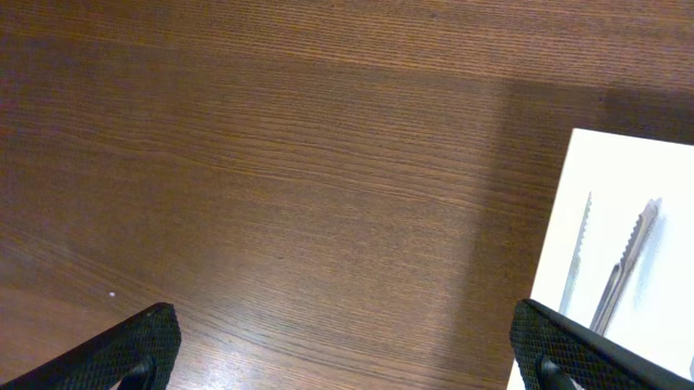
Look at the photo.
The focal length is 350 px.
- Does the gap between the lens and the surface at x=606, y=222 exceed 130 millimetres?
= yes
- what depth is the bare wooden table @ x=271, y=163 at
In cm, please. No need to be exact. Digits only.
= 32
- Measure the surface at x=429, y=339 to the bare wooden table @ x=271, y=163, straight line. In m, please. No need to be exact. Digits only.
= 0.21
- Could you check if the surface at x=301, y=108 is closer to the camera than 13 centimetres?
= no
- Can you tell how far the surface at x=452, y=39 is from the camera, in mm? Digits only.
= 275
